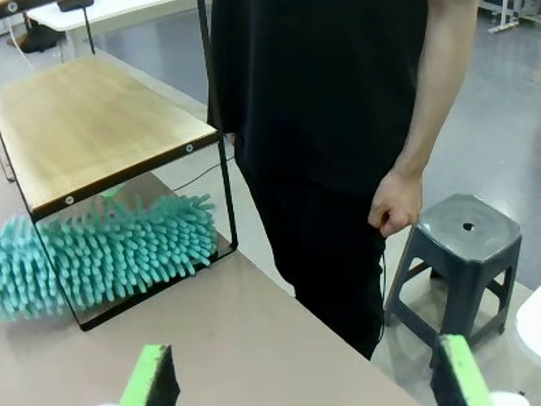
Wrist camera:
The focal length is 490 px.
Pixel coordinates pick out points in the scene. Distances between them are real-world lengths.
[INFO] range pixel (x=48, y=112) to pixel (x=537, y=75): 339.8 cm
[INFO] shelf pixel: (x=94, y=121)
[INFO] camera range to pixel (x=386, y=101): 56.7 cm
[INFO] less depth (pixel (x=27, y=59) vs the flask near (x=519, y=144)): can't see any flask
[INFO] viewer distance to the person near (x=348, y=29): 51.7 cm
